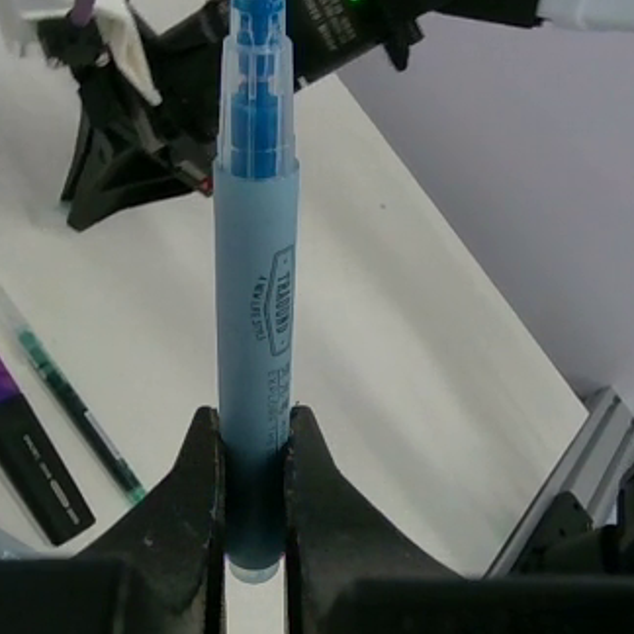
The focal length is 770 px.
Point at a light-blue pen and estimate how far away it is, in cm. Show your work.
Location: (257, 163)
Edges: (216, 260), (294, 260)
Apparent size = 294 - 216 = 78 px
Actual size: about 1.0 cm
Depth = focal length * actual size / apparent size = 770 * 1.0 / 78 = 9.9 cm
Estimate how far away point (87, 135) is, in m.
0.40
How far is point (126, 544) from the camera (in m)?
0.08
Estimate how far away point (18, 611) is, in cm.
3.4
